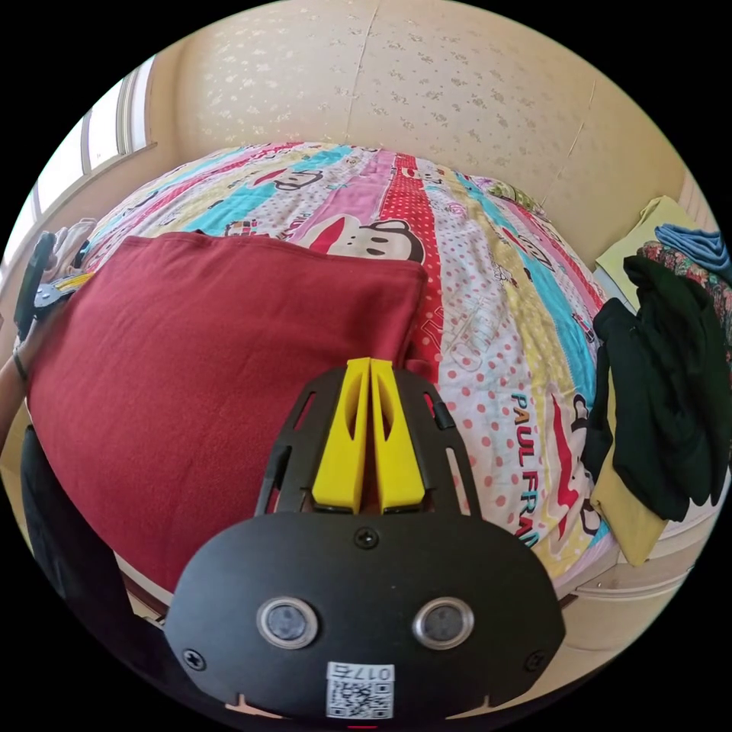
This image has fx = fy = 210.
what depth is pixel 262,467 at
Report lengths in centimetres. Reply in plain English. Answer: It's 11.4 centimeters away.
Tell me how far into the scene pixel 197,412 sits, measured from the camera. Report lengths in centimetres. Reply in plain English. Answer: Maybe 12.1 centimeters.
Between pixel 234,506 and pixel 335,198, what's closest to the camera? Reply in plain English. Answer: Looks like pixel 234,506.
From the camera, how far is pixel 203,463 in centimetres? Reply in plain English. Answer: That's 10.5 centimeters.
